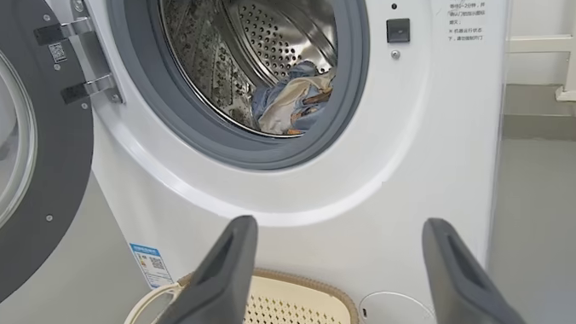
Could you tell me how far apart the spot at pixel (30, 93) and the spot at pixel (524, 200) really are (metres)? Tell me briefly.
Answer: About 0.901 meters apart.
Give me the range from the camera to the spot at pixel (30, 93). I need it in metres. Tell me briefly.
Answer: 0.489 meters from the camera.
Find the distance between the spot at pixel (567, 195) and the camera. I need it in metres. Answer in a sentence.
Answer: The camera is 0.847 meters from the spot at pixel (567, 195).
